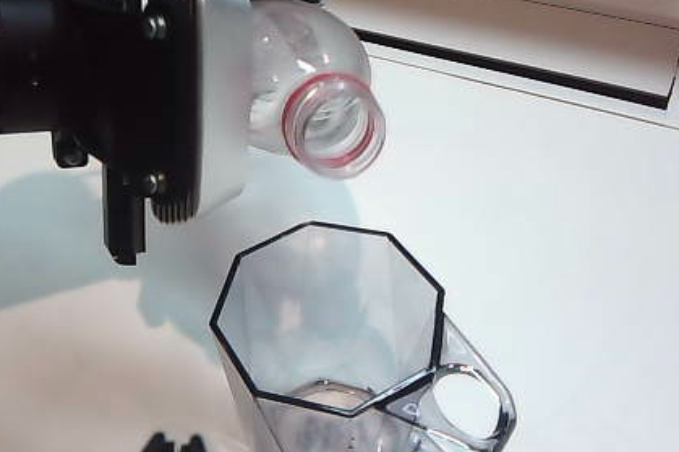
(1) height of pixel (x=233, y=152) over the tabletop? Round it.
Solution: approx. 17 centimetres
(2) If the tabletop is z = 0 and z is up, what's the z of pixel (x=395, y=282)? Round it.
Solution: approx. 9 centimetres
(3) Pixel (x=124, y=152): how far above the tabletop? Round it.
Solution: approx. 16 centimetres
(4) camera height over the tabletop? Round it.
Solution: approx. 31 centimetres
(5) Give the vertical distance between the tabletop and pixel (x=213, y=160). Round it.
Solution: approx. 17 centimetres
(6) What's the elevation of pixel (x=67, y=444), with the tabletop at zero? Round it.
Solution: approx. 0 centimetres
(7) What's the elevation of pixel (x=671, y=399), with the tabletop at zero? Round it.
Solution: approx. 0 centimetres
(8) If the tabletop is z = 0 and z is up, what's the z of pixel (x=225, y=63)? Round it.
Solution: approx. 19 centimetres
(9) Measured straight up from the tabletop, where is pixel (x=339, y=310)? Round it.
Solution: approx. 6 centimetres
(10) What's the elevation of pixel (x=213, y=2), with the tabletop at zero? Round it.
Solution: approx. 21 centimetres
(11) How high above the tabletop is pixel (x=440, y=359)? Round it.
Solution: approx. 10 centimetres
